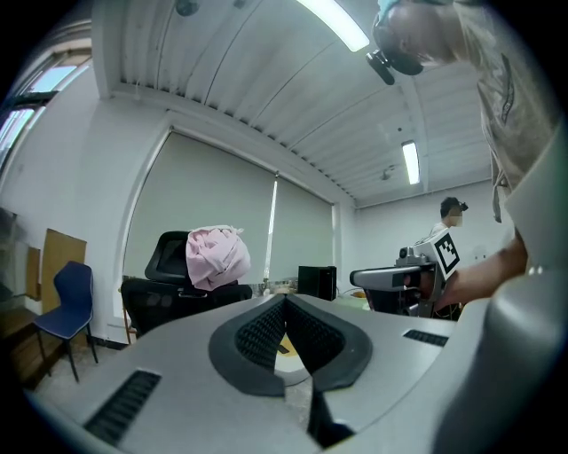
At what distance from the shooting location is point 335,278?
188.9 centimetres

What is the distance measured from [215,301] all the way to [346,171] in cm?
299.4

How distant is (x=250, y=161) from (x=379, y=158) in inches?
89.78

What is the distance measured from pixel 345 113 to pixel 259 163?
1446mm

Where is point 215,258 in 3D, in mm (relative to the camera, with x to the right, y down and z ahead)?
(-193, 86, 348)

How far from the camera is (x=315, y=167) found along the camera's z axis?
99.14 inches

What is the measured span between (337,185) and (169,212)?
3290 millimetres

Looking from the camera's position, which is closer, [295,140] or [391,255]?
[295,140]

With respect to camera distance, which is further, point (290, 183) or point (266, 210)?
point (290, 183)

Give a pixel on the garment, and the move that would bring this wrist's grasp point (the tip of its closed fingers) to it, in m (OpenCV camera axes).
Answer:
[216, 256], offset (-0.198, 0.028, 0.243)

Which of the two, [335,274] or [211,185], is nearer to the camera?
[211,185]

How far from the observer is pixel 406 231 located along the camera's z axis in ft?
8.467

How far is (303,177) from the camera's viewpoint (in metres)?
2.435

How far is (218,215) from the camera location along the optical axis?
1596mm

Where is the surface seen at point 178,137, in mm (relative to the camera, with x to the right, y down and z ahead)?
(-1383, -1191, 1293)

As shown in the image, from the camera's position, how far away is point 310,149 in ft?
6.812

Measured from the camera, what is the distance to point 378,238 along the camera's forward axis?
10.087ft

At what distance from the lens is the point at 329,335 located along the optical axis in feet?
0.201
